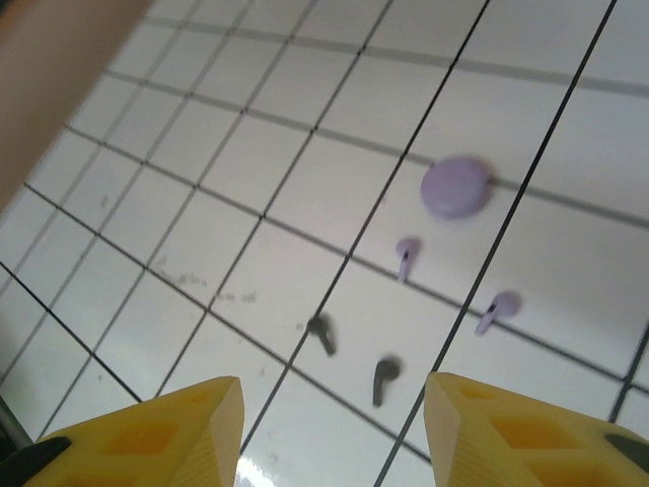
<question>If this image were split down the middle into two tiles, which tile would hold the lilac earbud at (505, 304), right or left?</question>
<answer>right</answer>
<question>Viewed in portrait after an anticlockwise quarter-turn, does the round lilac case at (456, 183) lie toward the bottom or top?</question>
<answer>top</answer>
<question>Which way, left or right, would I slide the gripper in a photo edit to move it away from the lilac earbud at (505, 304)?</question>
<answer>left</answer>
<question>If you cut the picture in two and binned the half without the round lilac case at (456, 183), which half, left or right, did you bin?</question>
<answer>left</answer>
